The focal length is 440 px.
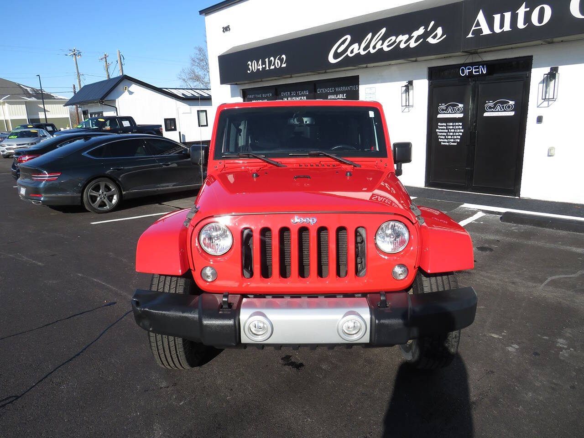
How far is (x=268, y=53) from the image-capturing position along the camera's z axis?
12.2 metres

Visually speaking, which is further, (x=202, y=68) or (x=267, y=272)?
(x=202, y=68)

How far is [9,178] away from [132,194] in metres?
9.38

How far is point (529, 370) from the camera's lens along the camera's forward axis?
3.06m

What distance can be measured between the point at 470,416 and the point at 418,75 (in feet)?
28.2

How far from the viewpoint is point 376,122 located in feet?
13.3

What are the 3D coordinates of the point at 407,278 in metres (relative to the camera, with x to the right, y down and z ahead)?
(0.70, 0.36, 2.67)

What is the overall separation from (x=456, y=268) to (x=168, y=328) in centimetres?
174

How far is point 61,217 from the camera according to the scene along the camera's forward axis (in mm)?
8602

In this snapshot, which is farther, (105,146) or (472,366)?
(105,146)

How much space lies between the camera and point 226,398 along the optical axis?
285 cm

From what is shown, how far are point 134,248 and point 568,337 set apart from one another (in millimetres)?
5284

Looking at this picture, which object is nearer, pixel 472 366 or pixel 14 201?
pixel 472 366

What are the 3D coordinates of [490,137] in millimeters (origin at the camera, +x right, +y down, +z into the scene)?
(4003, -1650, 8812)

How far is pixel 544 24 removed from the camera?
23.6ft

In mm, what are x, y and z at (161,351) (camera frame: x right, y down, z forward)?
(-878, 894, 2939)

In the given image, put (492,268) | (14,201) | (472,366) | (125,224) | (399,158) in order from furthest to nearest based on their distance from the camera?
(14,201)
(125,224)
(492,268)
(399,158)
(472,366)

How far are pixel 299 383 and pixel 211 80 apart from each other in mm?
14009

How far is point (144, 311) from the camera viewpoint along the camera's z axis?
8.38ft

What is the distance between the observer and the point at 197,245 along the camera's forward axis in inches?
106

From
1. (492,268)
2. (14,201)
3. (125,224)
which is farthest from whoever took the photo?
(14,201)

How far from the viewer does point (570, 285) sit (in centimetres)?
451

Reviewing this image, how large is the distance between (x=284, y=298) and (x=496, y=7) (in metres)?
7.53
